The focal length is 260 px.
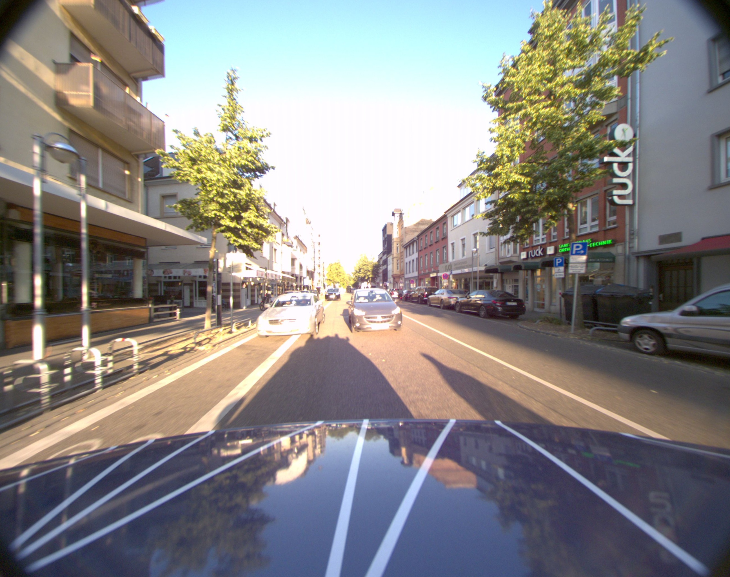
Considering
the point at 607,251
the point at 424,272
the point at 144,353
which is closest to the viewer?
the point at 144,353

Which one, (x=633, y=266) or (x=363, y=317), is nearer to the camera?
(x=363, y=317)

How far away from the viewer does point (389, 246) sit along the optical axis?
70.0 m

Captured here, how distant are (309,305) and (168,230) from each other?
593 cm

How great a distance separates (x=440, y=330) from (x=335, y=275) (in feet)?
178

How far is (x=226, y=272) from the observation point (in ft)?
32.3

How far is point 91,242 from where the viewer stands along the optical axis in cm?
873

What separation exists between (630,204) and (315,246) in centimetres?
6486

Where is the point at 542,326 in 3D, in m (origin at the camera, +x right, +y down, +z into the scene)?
(6.95, 1.40, 10.15)

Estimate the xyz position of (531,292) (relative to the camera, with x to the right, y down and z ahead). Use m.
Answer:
(10.11, 0.09, 15.71)

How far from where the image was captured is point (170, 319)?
40.7ft

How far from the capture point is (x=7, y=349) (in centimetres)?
633

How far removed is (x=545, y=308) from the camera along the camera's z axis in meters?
15.9

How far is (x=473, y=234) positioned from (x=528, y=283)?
7812mm

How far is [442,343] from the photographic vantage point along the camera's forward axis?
7377mm

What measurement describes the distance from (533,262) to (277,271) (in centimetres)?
2685

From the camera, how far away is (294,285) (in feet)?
143

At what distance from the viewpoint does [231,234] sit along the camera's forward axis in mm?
8986

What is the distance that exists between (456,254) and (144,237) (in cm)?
2455

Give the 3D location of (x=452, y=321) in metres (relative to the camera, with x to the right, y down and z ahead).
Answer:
(4.02, 1.40, 11.94)

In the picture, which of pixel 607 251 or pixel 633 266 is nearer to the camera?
pixel 633 266

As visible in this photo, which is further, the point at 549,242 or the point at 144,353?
the point at 549,242

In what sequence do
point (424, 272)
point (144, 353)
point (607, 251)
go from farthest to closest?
point (424, 272), point (607, 251), point (144, 353)
